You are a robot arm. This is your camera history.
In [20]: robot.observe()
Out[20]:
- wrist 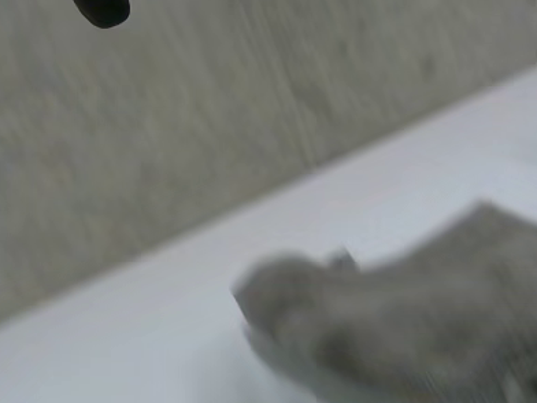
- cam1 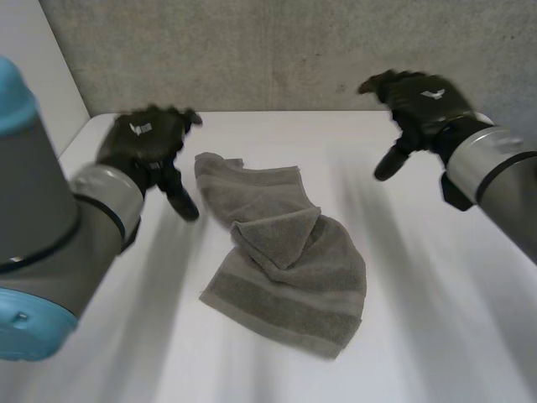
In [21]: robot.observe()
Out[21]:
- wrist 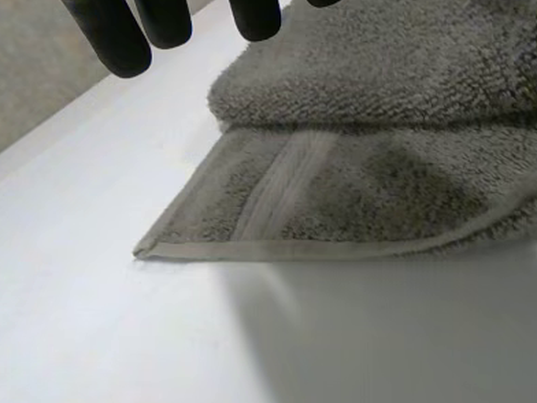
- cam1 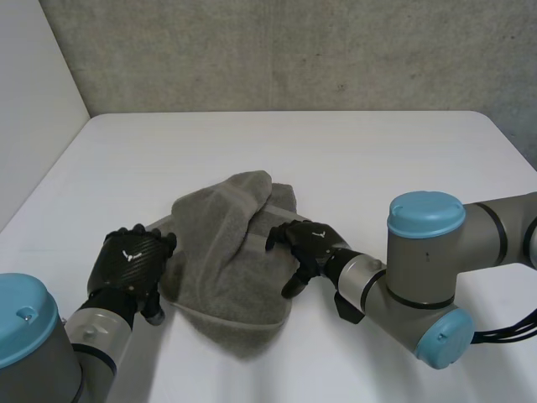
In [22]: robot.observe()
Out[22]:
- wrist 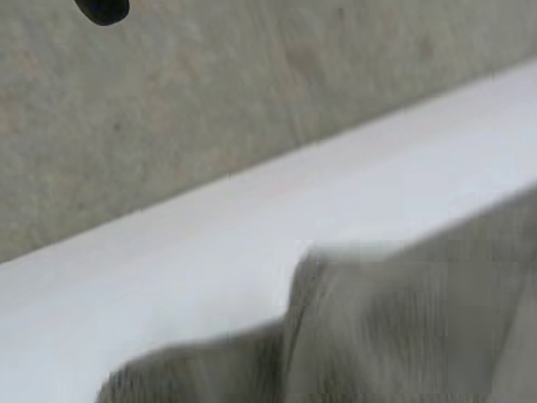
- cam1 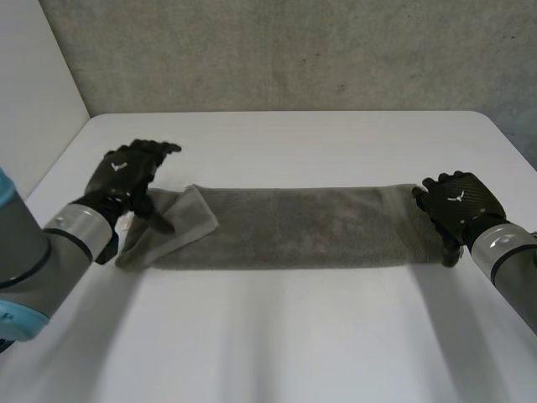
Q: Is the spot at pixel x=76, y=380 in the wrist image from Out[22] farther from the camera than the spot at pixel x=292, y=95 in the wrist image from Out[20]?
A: no
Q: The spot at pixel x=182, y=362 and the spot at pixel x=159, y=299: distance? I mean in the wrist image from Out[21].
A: approximately 0.045 m
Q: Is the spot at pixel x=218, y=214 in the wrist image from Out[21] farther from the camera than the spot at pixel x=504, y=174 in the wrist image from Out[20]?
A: no
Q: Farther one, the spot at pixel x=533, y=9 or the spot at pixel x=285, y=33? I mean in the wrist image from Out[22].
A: the spot at pixel x=533, y=9
